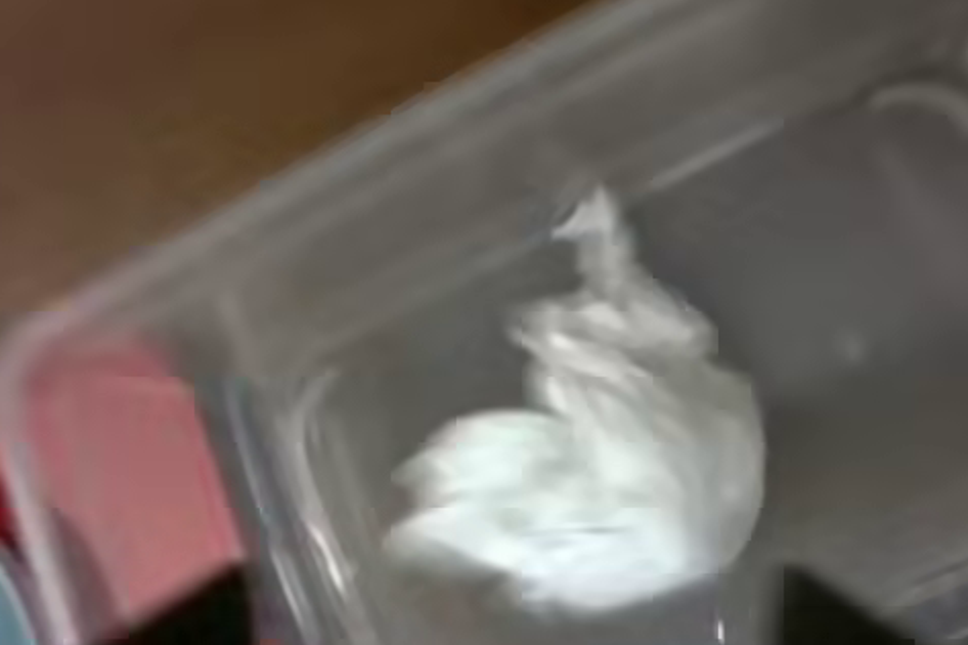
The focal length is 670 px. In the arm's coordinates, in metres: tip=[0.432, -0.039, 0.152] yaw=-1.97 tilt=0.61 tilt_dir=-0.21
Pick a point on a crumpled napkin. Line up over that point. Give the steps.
Crumpled napkin: pixel (582, 465)
Where the gripper would land: (564, 520)
Gap right in the picture ≈ 0.006 m
Gap up in the picture ≈ 0.018 m
Picture right, in the arm's axes = (cos(yaw), sin(yaw)) = (cos(-1.97), sin(-1.97)) = (-0.389, -0.921)
Picture up, in the arm's axes = (-sin(yaw), cos(yaw)) = (0.921, -0.389)
Move = gap right × picture right + gap up × picture up = 0.006 × (-0.389, -0.921) + 0.018 × (0.921, -0.389) = (0.014, -0.013) m
Target = tip + move = (0.432, -0.039) + (0.014, -0.013) = (0.446, -0.052) m
Distance to move = √(0.014² + (-0.013)²) = 0.019 m
Already lined up (within 0.02 m)? 0.019 < 0.02, so yes
